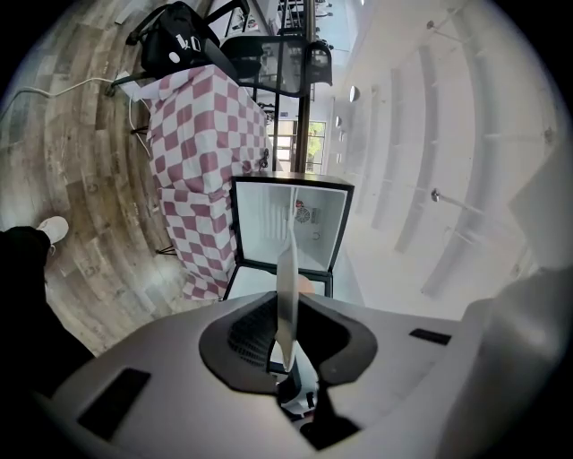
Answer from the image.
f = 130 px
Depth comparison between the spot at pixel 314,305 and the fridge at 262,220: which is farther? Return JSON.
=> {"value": "fridge at 262,220"}
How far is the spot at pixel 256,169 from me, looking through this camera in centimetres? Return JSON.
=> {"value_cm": 76.4}
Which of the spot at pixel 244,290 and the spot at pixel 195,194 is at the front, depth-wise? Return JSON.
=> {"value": "spot at pixel 195,194"}
